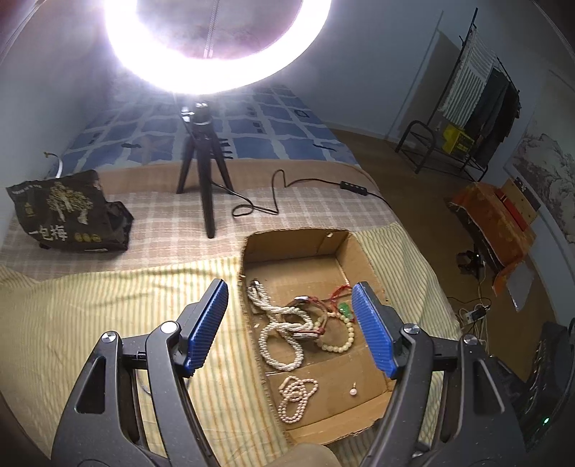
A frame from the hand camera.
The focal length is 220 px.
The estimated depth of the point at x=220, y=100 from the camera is 815 mm.
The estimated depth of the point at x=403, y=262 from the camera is 387 mm.
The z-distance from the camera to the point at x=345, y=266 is 339 mm.
